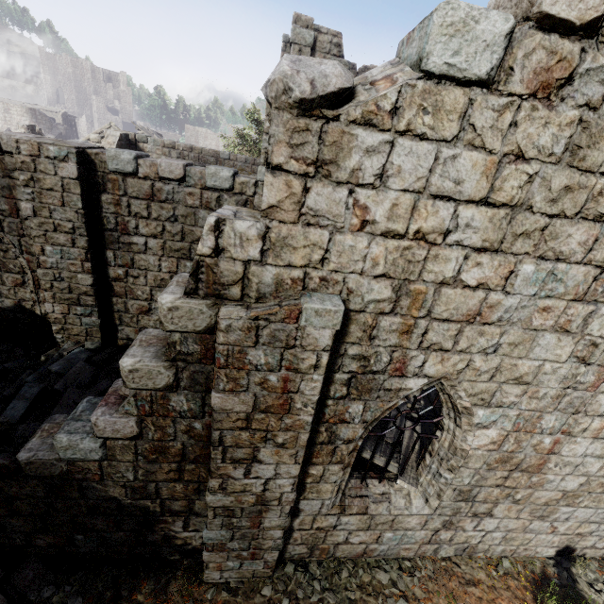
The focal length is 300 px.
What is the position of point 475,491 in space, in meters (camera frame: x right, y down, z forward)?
(3.23, 3.52, 5.62)

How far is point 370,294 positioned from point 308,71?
2263 millimetres

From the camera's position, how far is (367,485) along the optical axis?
5.86 m

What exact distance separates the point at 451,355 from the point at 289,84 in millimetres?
3696

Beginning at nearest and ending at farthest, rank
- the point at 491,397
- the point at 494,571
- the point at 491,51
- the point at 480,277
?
the point at 491,51
the point at 480,277
the point at 491,397
the point at 494,571

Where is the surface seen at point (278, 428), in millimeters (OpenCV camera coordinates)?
(-305, 1673, 3980)

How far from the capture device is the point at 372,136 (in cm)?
279

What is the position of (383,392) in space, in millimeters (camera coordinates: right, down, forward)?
(1171, 1293, 4332)

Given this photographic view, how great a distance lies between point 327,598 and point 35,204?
10.4 metres

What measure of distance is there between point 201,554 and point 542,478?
6.57 metres

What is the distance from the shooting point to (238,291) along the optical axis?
3387mm

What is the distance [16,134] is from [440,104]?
28.8ft

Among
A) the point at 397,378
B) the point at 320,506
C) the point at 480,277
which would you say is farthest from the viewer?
the point at 320,506

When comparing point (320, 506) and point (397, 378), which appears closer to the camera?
point (397, 378)

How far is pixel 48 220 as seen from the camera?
7246 millimetres

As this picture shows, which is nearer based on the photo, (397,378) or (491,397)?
(397,378)

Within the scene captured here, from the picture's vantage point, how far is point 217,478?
14.2 feet

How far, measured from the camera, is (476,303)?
12.3 ft

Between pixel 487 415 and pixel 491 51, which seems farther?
pixel 487 415

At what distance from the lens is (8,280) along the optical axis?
27.8 feet

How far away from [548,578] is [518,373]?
221 inches

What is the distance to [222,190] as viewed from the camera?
24.7 ft

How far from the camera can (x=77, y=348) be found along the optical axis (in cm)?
830
